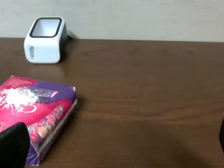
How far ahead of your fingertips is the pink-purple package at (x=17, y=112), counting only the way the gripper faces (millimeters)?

Along the tool axis, the pink-purple package at (x=17, y=112) sits beyond the tool tip by 133 millimeters.

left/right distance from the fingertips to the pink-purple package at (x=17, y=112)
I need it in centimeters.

The horizontal offset in the image from the tool tip to the pink-purple package at (x=17, y=112) is 14 centimeters to the left.

